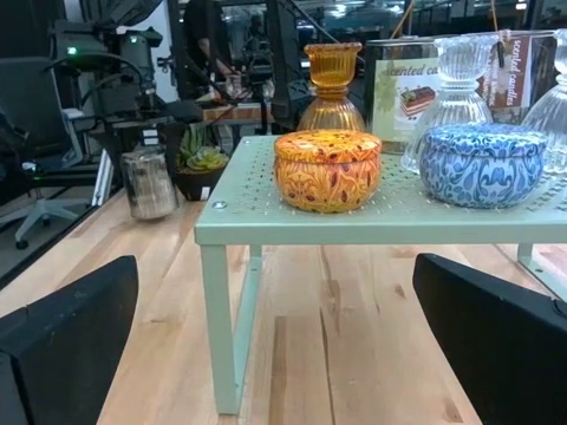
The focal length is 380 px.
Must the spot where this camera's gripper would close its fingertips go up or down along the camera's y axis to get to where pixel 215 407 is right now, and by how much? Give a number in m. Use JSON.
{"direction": "down", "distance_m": 0.124}

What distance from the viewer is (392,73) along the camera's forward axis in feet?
1.072

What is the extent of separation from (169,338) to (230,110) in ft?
4.420

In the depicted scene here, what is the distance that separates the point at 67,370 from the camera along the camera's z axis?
6.7 cm

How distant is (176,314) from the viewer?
0.372 metres

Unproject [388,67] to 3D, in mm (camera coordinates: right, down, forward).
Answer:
(87, -122, 328)

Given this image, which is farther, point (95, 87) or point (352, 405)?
point (95, 87)

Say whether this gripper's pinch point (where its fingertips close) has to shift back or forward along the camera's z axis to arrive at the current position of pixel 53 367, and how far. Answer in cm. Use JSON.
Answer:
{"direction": "back", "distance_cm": 4.7}

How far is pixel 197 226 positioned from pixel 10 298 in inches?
13.02

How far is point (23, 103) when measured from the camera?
2.111m

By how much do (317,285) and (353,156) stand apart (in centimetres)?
24.3

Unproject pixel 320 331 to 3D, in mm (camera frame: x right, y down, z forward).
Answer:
(33, 108, 350)

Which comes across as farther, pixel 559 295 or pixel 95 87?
pixel 95 87

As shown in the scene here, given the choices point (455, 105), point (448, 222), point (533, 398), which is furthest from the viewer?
point (455, 105)

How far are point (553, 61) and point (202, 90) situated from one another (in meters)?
1.717

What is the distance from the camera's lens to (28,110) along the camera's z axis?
7.019ft

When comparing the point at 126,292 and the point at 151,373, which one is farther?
the point at 151,373

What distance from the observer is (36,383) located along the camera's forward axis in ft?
0.191

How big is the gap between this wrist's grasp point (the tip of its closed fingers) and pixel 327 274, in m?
0.332

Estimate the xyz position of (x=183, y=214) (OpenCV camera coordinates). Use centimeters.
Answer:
(-16.1, 0.3, 60.4)

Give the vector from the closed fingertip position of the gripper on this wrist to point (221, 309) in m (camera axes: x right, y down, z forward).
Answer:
(-0.041, 0.041, 0.122)

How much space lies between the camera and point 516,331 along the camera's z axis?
0.077 m

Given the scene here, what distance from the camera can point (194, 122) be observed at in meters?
0.578

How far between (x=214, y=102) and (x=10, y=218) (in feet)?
5.661

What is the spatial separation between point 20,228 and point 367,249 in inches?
94.17

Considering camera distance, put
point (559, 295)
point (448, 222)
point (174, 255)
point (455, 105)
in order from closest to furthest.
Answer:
point (448, 222), point (455, 105), point (559, 295), point (174, 255)

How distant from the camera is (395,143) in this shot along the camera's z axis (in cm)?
33.9
